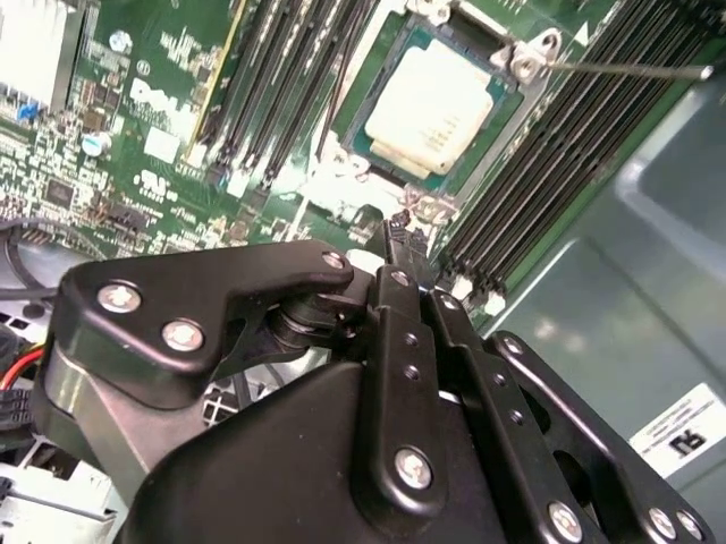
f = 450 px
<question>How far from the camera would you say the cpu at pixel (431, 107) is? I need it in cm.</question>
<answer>The cpu at pixel (431, 107) sits about 18.1 centimeters away.</answer>
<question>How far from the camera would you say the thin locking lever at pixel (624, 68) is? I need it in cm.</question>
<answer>The thin locking lever at pixel (624, 68) sits about 13.8 centimeters away.</answer>
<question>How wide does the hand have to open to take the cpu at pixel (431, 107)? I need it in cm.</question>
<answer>Maybe 4.3 centimeters.</answer>
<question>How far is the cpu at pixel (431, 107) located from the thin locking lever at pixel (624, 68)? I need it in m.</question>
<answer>Around 0.069 meters, point to point.</answer>
